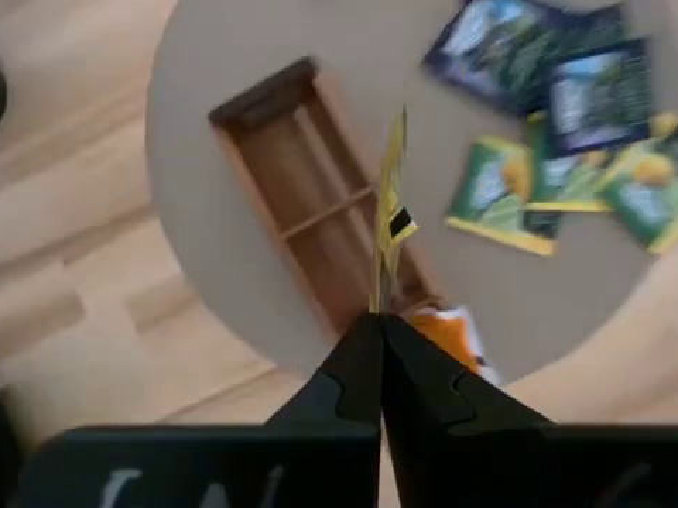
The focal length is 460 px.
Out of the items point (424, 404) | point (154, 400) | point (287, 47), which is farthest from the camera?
point (154, 400)

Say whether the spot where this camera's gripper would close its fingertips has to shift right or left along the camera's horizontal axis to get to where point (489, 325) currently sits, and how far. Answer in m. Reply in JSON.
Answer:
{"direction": "right", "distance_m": 0.097}

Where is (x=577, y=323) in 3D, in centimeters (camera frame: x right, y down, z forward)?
(16.8, 4.9, 32.1)

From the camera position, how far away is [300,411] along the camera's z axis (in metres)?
0.06

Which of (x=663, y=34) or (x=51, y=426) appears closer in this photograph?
(x=663, y=34)

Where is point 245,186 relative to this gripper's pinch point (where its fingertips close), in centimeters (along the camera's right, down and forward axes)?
(-6.7, -6.0, 16.7)

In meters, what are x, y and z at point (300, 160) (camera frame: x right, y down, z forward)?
(-0.027, -0.065, 0.316)

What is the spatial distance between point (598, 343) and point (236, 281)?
0.26 meters

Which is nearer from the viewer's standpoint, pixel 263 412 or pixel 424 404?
pixel 424 404

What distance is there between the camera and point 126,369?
1.117 feet

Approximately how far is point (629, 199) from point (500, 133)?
96mm

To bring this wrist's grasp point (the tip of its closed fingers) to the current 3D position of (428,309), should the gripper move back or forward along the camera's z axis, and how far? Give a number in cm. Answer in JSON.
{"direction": "forward", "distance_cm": 17.3}

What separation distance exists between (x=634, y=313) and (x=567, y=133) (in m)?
0.14

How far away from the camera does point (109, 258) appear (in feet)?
1.10

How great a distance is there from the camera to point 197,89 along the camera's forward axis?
32.4 cm

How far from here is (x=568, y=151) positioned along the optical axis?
0.990ft

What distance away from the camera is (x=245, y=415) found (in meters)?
0.34

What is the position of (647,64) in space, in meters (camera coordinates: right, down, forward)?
(0.200, -0.123, 0.295)

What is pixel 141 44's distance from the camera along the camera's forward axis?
32.5 cm

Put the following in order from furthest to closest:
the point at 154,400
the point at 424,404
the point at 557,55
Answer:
1. the point at 154,400
2. the point at 557,55
3. the point at 424,404

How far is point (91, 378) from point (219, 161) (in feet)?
0.63

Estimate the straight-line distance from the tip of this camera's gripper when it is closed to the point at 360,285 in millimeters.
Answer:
209

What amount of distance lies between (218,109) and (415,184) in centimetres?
14.0

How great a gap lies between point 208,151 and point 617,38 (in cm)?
28.4

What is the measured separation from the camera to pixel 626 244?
31.5 cm

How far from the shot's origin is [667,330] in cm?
31.8
